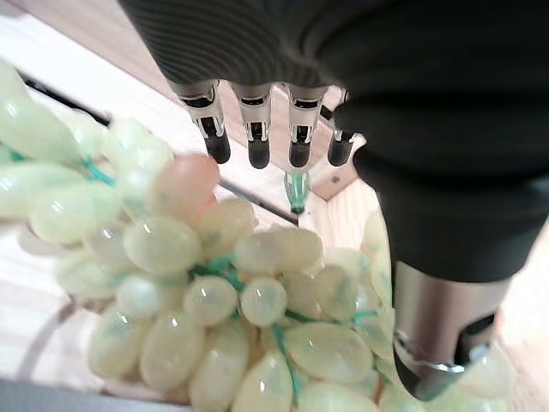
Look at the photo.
Operator: Is the spot at pixel (220, 47) in front of the spot at pixel (16, 127), as seen from the camera?
Robot: yes
Operator: What distance separates the spot at pixel (383, 319) from the camera? In millimetres, please.
Robot: 106
Operator: Camera-wise, the spot at pixel (431, 330) or the spot at pixel (124, 240), which is closer?
Robot: spot at pixel (431, 330)
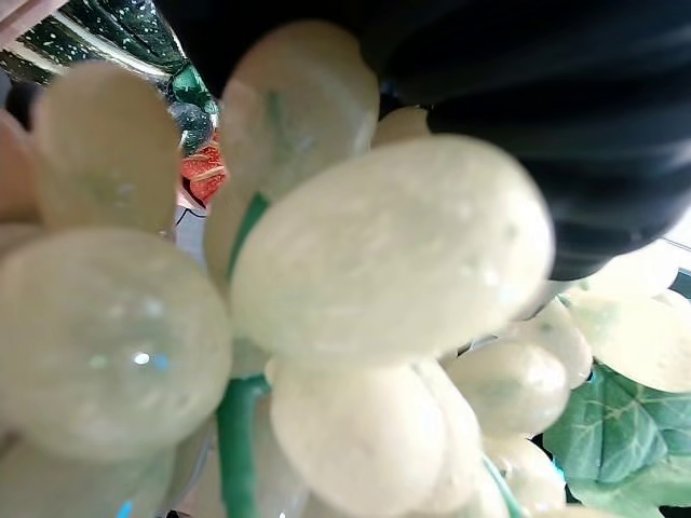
Operator: What distance separates the spot at pixel (279, 326) from the camera? In millimetres, please.
Robot: 61
